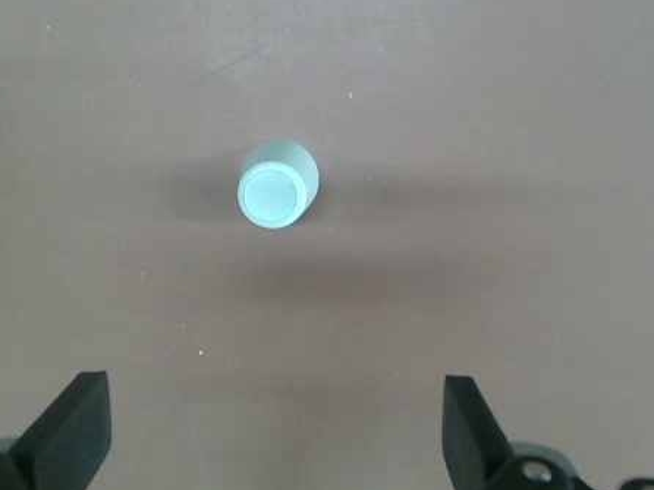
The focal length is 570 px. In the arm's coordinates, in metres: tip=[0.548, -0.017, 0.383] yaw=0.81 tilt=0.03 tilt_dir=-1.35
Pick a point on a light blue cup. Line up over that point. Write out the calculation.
Light blue cup: at (279, 184)
Going straight down, the gripper lands at: (311, 198)
Error right in the picture: about -0.024 m
Error up in the picture: about 0.015 m
Picture right, in the arm's axes = (cos(yaw), sin(yaw)) = (cos(0.81), sin(0.81)) = (0.689, 0.724)
Picture up, in the arm's axes = (-sin(yaw), cos(yaw)) = (-0.724, 0.689)
Move = error right * picture right + error up * picture up = -0.024 * (0.689, 0.724) + 0.015 * (-0.724, 0.689) = (-0.027, -0.007) m
New position = tip + move = (0.548, -0.017) + (-0.027, -0.007) = (0.521, -0.024) m
Length of the move = sqrt((-0.027)^2 + (-0.007)^2) = 0.028 m
Lined up already (within 0.02 m)? 0.028 >= 0.02, so no
